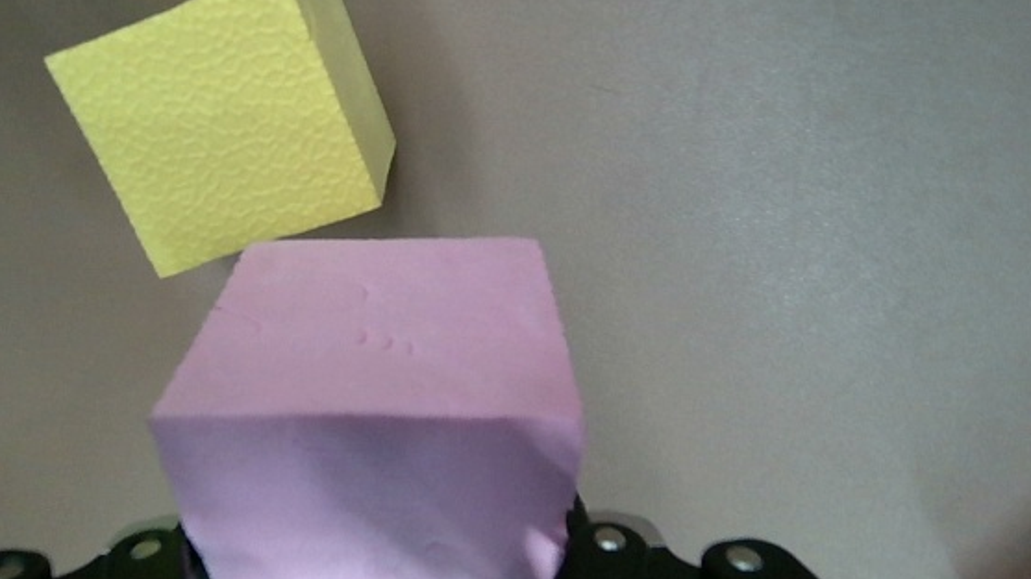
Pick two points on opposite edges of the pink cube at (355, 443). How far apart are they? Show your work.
Physical size ≈ 6.3 cm
Edge pixels: (158, 443), (582, 443)
Size in the image = 582 − 158 = 424 px
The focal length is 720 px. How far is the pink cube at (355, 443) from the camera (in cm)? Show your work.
Depth = focal length × physical size ÷ size in the image = 720 × 6.3 ÷ 424 = 10.7 cm
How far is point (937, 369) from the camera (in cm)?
24.6
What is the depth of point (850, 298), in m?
0.24
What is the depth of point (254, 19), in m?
0.16
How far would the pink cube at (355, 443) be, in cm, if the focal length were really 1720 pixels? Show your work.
Depth = focal length × physical size ÷ size in the image = 1720 × 6.3 ÷ 424 = 25.6 cm
